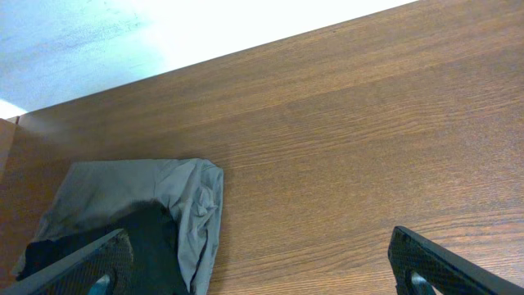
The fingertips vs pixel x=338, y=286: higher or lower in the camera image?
higher
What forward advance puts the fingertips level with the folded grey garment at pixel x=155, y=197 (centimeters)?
about 26.4 cm
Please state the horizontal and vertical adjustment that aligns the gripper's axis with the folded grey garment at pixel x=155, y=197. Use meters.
0.165 m left, 0.176 m down
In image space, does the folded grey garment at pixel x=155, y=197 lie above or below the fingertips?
above
